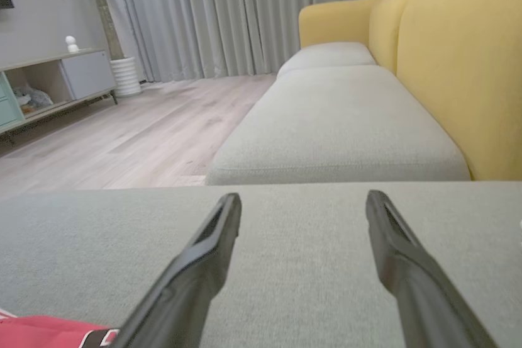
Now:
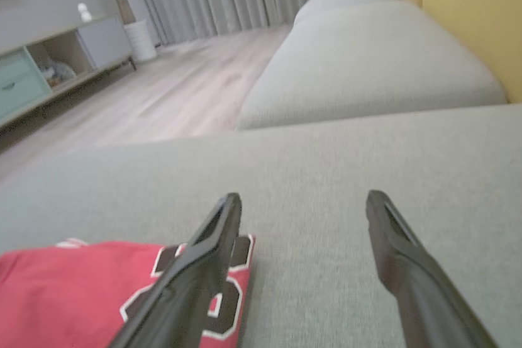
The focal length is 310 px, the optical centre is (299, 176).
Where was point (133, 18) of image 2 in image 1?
[121, 54]
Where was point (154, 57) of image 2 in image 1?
[137, 93]
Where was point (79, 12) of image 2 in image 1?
[66, 43]
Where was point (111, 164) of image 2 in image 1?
[62, 213]
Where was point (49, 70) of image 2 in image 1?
[26, 96]
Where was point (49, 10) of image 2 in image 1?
[36, 38]
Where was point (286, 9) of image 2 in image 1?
[272, 60]
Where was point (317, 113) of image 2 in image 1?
[288, 172]
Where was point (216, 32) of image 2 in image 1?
[202, 75]
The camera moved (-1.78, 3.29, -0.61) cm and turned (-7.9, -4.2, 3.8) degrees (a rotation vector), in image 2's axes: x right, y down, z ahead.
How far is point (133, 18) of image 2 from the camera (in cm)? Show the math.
In image 1: (121, 54)
Lens distortion: small
Without the rotation = (121, 54) rotated by (7.9, 4.2, -3.8) degrees = (131, 20)
Parallax in x = 131 - 133 = -2 px, too small to triangulate
Depth by eye: about 301.1 cm
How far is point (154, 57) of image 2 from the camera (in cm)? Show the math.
In image 1: (137, 93)
Lens distortion: small
Without the rotation = (137, 93) rotated by (7.9, 4.2, -3.8) degrees = (152, 60)
Parallax in y = 60 - 57 = 3 px, too small to triangulate
Depth by eye: about 321.0 cm
